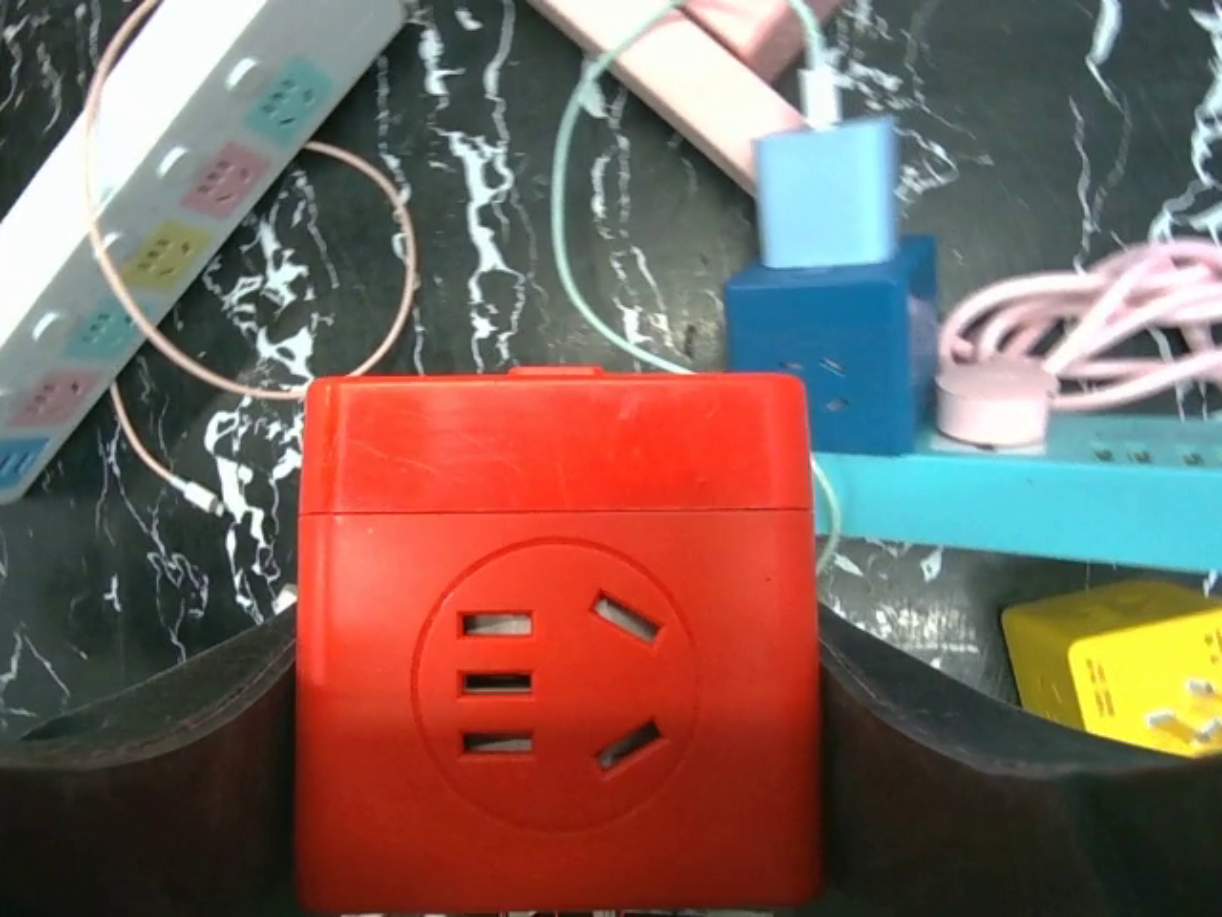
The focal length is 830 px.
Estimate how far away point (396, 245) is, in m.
0.367
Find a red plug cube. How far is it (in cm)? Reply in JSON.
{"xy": [556, 669], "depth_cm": 8.7}
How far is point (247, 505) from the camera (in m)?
0.385
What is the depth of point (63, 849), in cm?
6.5
